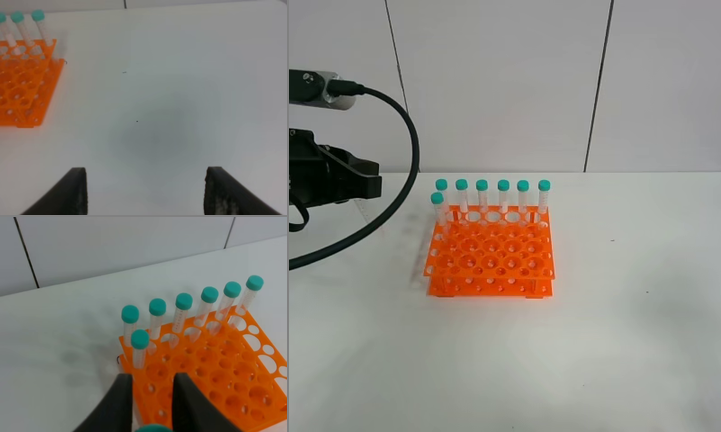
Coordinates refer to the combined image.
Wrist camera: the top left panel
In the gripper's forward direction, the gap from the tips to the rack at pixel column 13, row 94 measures 34.1 cm.
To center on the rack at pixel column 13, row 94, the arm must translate left.
